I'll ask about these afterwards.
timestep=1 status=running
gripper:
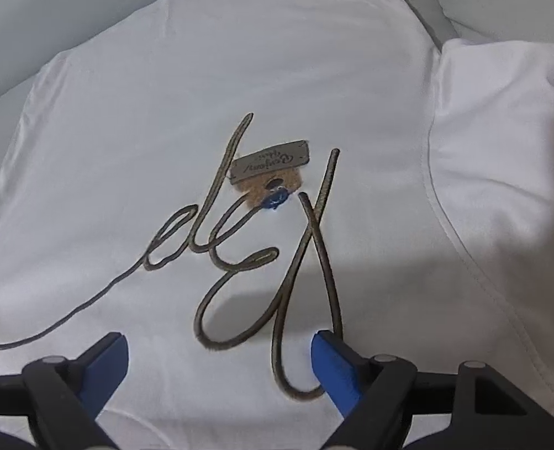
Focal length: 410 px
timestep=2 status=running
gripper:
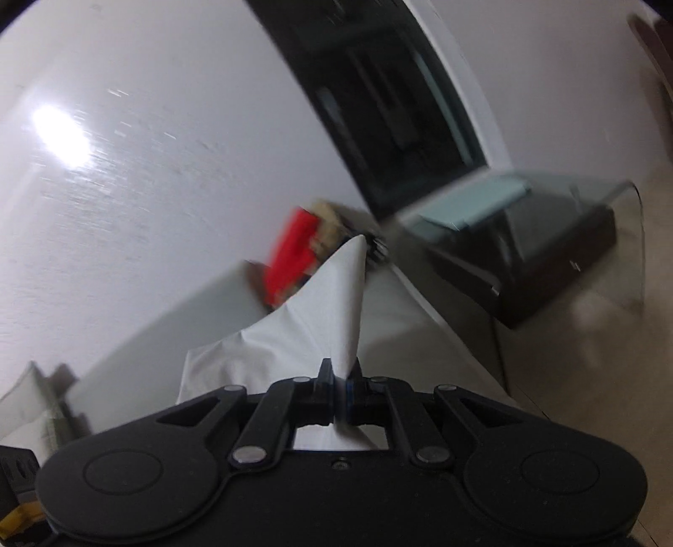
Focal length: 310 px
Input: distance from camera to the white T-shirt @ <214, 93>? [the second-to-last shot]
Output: Around 29.2 centimetres.
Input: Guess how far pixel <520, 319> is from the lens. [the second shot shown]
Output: The camera is 57.1 centimetres from pixel <520, 319>.
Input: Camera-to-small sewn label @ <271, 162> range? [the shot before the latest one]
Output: 22.9 centimetres from the camera.
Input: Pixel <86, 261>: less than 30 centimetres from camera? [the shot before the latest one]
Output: yep
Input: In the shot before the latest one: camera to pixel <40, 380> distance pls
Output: That's 7.3 centimetres.
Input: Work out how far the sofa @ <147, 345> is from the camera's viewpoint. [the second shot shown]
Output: Maybe 74.8 centimetres.
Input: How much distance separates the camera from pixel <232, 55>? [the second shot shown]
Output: Estimated at 63.6 centimetres.
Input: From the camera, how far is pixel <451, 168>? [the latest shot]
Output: Close to 99.7 centimetres.
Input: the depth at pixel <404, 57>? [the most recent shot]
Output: The camera is 80.2 centimetres from pixel <404, 57>.
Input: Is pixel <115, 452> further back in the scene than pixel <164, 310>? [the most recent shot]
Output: nope
